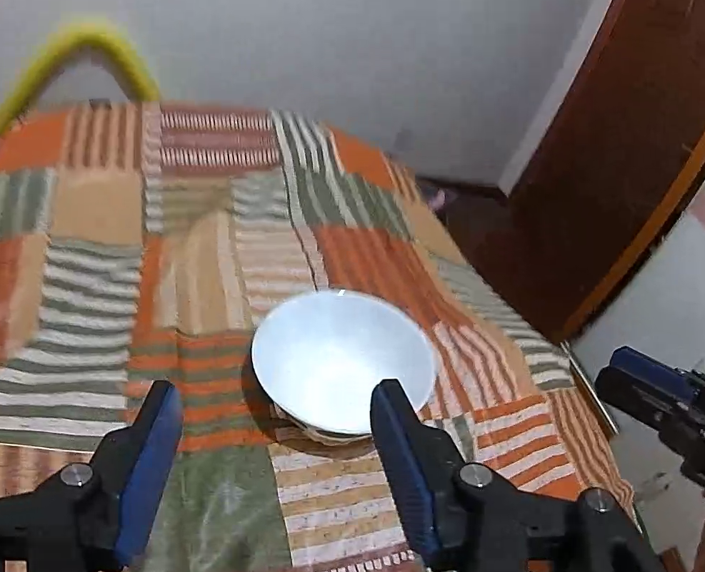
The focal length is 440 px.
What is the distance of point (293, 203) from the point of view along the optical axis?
586 millimetres

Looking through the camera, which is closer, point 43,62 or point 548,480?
point 548,480

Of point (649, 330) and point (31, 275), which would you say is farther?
point (649, 330)

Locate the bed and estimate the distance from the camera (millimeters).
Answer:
(206, 260), 455 millimeters

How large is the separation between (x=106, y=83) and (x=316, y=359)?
1.194 meters

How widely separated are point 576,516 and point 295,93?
1.571 meters

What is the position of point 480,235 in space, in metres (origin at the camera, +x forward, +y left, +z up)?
(2.128, -0.646, 0.246)

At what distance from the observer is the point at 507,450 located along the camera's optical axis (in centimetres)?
38.9

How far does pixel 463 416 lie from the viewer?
398 millimetres

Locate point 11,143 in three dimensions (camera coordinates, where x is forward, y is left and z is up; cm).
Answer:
(46.4, 47.9, 20.9)

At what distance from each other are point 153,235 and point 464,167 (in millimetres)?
1980

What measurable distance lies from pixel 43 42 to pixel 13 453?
121.4 cm

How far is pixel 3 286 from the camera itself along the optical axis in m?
0.352

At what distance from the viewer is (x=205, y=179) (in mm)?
569

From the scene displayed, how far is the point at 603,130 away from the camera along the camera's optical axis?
181.5cm

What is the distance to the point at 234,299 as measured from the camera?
427mm

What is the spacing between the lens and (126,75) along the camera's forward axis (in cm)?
108.1

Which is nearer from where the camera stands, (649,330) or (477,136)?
(649,330)
